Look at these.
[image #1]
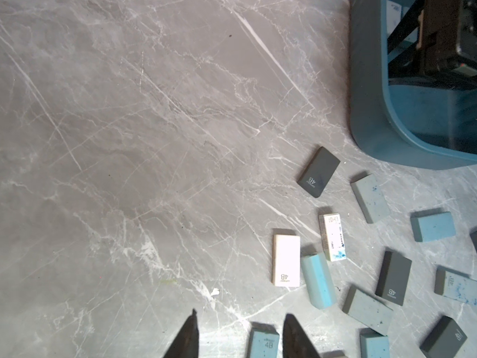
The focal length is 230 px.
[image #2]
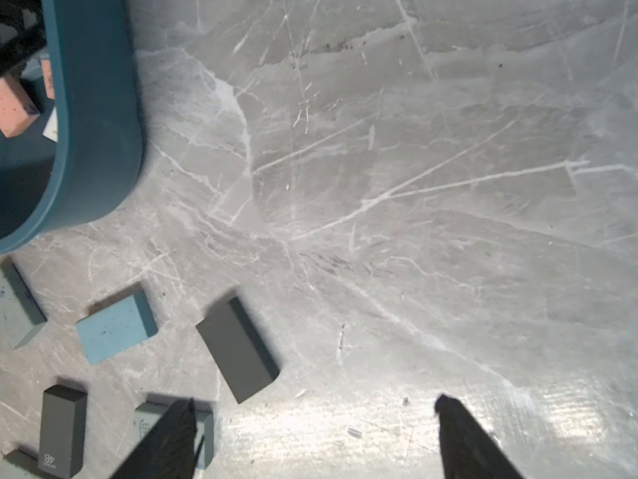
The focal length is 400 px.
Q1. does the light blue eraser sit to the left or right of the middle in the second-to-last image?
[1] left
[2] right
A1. [2]

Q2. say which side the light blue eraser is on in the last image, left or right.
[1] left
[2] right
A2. [1]

